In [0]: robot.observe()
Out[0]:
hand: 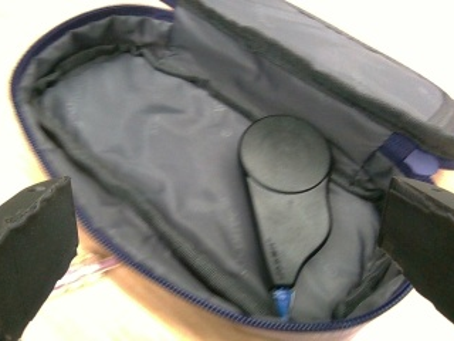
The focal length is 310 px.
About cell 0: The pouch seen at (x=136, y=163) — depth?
The camera is 16.6 cm from the pouch seen at (x=136, y=163).

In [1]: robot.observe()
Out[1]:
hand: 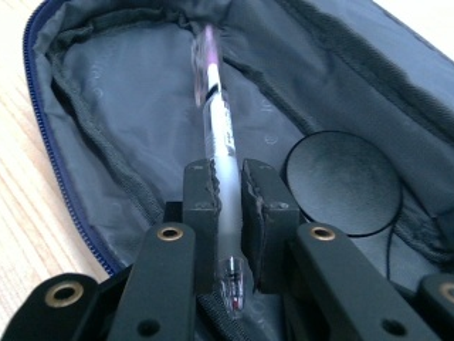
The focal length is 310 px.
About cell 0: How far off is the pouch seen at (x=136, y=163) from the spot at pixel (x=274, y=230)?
I'd say 8.1 cm.

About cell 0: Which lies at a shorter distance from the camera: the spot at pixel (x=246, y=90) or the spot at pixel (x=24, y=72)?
The spot at pixel (x=24, y=72) is closer.

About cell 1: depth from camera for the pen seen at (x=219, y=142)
Roughly 10.5 cm from the viewpoint.

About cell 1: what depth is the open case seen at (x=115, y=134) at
The depth is 13.6 cm.

